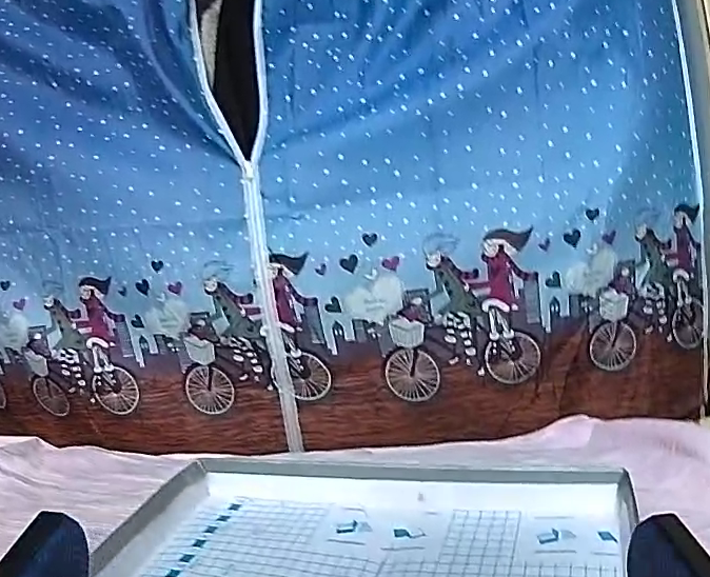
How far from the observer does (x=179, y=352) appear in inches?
44.98

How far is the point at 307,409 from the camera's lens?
113.7 cm

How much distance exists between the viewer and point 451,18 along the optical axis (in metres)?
1.009

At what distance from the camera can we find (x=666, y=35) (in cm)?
97.7

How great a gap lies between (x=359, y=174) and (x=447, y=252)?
189 millimetres

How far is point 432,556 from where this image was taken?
40.3 centimetres

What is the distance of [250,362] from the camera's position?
1.128 meters

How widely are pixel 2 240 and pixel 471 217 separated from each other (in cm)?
90.0

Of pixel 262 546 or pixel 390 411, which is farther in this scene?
pixel 390 411

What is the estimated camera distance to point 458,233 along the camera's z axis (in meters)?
1.033

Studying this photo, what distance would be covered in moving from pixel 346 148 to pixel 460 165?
188 mm

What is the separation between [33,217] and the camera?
1.138m

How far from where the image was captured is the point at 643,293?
1.051m

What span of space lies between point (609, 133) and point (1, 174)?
1.126 m

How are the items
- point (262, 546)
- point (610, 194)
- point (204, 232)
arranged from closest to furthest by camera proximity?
point (262, 546), point (610, 194), point (204, 232)

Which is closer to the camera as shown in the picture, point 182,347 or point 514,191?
point 514,191

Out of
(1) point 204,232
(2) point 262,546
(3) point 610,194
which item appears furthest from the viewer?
(1) point 204,232

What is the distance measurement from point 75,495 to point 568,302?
81.5 cm

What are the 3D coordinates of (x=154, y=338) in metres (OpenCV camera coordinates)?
(-0.367, 0.089, 1.144)

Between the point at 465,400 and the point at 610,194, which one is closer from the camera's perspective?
the point at 610,194

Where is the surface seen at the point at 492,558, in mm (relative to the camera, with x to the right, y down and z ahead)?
(91, 176, 392)

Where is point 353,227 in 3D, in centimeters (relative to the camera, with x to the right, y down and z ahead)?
(-0.3, -9.8, 105.3)

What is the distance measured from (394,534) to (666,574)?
14.99 inches
